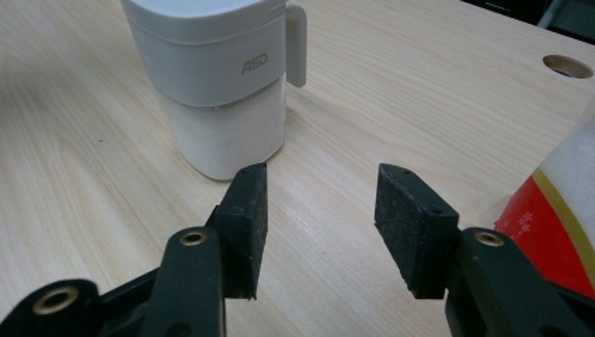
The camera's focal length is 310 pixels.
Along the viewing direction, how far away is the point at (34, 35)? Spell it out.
three hundred thirty-one millimetres

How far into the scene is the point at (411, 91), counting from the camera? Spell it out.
two hundred ninety-five millimetres

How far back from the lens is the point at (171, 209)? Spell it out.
one hundred ninety-seven millimetres

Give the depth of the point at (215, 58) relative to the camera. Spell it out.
one hundred forty-four millimetres

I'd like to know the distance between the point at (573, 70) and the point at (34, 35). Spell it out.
five hundred ninety-five millimetres

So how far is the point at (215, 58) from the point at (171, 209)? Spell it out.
one hundred four millimetres

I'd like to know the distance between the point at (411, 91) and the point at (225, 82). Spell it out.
two hundred six millimetres

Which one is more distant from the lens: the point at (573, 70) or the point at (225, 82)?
the point at (573, 70)

